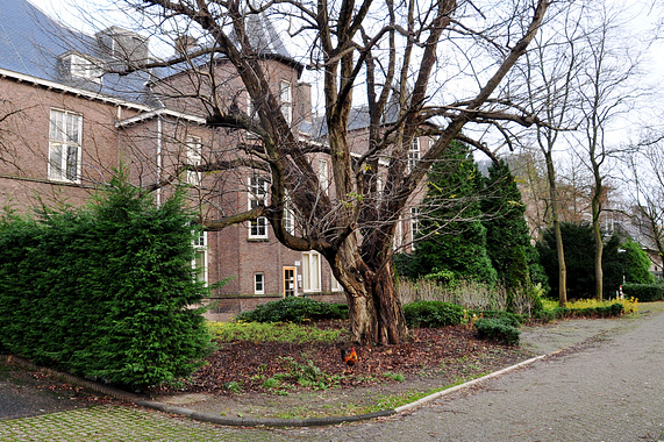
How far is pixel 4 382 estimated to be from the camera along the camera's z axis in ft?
26.3

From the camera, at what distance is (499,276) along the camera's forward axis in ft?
79.3

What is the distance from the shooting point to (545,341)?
48.0ft

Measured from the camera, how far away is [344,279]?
10812mm

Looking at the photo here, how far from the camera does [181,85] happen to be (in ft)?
33.9

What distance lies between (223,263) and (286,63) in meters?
15.9

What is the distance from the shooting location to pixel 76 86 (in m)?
9.12

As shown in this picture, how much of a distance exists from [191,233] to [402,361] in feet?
16.3

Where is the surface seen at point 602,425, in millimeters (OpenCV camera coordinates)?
(3204, 2414, 6212)

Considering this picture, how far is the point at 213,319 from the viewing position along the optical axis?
21.7 m

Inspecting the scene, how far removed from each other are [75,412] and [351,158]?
7329 mm

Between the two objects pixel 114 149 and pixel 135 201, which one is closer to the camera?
pixel 135 201

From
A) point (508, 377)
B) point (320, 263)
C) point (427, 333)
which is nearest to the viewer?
point (508, 377)

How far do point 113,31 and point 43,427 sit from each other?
20.7ft

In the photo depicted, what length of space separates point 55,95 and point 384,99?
15.2 m

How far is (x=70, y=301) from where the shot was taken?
8.26 metres

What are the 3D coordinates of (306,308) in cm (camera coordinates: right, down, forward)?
(-88, 299, 1753)

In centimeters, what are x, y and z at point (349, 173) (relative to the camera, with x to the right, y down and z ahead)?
(37, -101, 1099)

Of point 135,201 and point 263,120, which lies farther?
point 263,120

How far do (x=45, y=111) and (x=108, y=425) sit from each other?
1829 cm

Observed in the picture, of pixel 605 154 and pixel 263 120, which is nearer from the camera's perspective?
pixel 263 120

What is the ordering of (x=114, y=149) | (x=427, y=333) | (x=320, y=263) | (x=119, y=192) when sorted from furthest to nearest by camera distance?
(x=320, y=263), (x=114, y=149), (x=427, y=333), (x=119, y=192)

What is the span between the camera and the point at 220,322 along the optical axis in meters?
18.7
